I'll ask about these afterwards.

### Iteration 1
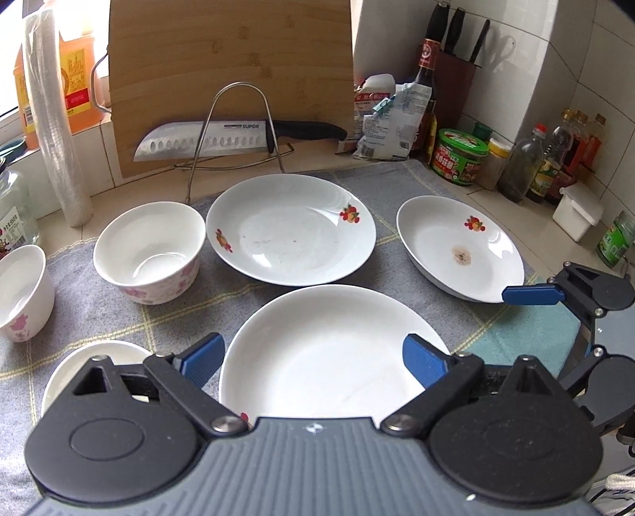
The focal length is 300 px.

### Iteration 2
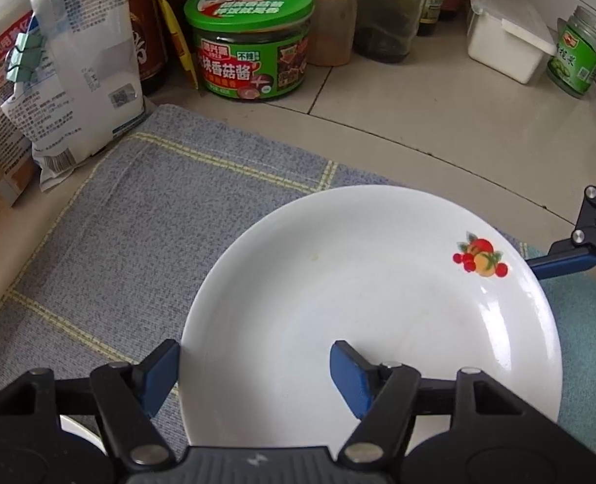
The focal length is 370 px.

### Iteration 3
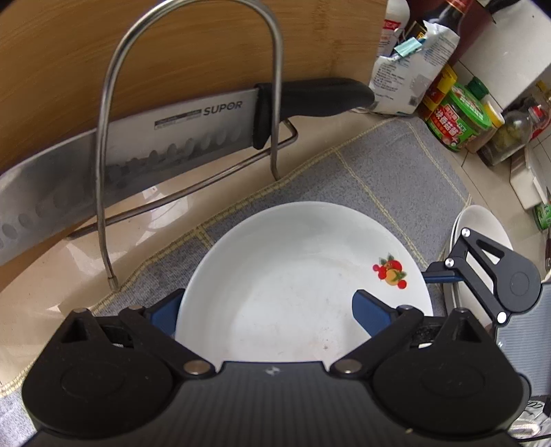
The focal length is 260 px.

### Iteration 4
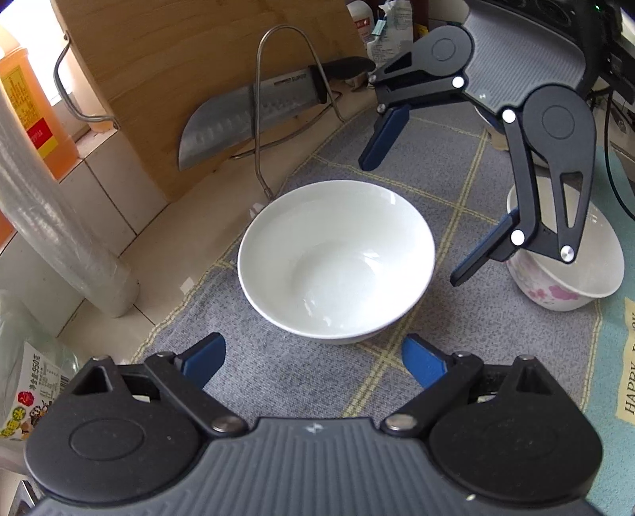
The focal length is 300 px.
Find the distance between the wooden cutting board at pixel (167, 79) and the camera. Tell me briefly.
I'd say 0.174 m.
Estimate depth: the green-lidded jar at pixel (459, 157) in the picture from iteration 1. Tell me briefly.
It's roughly 0.460 m from the lens.
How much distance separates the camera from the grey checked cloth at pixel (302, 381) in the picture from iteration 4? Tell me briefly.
Looks like 0.173 m.
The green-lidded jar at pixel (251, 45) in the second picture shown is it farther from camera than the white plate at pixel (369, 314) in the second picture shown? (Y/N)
Y
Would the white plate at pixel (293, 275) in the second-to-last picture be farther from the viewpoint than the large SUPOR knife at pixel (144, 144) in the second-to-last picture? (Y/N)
Y
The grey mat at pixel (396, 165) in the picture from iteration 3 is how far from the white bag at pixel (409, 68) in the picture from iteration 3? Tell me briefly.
About 0.124 m.
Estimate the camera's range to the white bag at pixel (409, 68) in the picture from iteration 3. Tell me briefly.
0.225 m from the camera.
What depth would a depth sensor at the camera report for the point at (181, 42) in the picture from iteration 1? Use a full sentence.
The camera is 0.254 m from the point at (181, 42) in the picture from iteration 1.
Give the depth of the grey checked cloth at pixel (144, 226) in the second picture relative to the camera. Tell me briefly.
Looks like 0.219 m.
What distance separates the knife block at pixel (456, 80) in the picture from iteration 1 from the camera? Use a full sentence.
The camera is 0.457 m from the knife block at pixel (456, 80) in the picture from iteration 1.
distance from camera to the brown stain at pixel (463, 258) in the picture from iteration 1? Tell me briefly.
Around 0.345 m.
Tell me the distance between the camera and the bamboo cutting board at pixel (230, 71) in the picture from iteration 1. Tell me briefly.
0.307 m.
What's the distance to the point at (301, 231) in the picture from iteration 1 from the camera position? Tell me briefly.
Around 0.338 m.
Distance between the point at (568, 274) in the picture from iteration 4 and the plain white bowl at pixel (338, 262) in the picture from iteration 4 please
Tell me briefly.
The distance is about 0.205 m.
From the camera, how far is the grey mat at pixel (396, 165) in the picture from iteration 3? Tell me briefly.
About 0.260 m.
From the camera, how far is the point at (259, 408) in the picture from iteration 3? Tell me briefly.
Approximately 0.046 m.
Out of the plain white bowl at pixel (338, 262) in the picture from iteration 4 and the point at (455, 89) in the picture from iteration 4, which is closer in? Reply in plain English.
The point at (455, 89) in the picture from iteration 4, by the look of it.
